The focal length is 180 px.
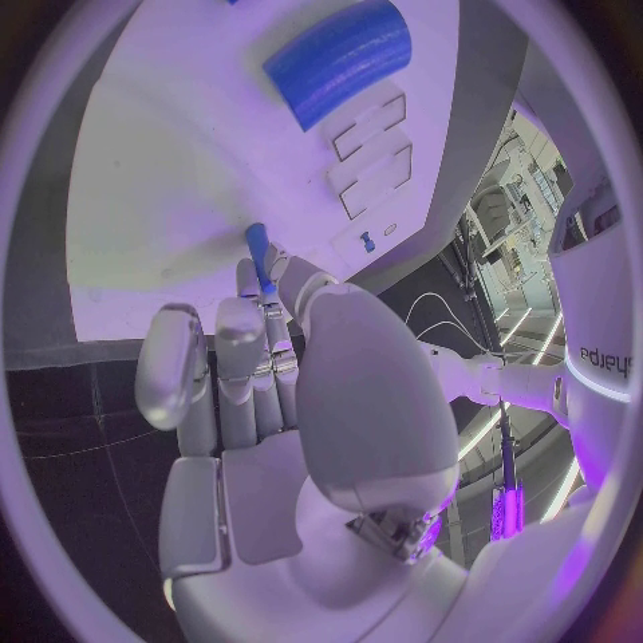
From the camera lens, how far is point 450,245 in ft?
2.178

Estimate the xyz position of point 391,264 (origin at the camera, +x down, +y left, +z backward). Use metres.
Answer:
(-0.118, -0.202, -0.440)

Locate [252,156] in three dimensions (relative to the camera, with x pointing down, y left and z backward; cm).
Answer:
(-8.0, 3.8, -8.8)

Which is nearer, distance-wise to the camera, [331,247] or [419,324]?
[331,247]

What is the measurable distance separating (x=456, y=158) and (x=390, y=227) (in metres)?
0.128

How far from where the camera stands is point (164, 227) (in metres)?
0.089

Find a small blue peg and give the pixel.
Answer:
[261,256]

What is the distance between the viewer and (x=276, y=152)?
3.68 inches

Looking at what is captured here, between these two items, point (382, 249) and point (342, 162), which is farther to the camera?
point (382, 249)

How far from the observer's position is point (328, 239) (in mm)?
208

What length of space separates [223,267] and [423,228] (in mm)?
375

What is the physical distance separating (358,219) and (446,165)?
144 millimetres

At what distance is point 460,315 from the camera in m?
0.614

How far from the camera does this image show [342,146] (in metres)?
0.100

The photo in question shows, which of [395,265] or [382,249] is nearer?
[382,249]

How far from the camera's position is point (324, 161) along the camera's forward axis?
0.115 metres

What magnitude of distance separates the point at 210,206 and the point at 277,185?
4.9 centimetres

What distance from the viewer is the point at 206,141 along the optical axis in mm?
67
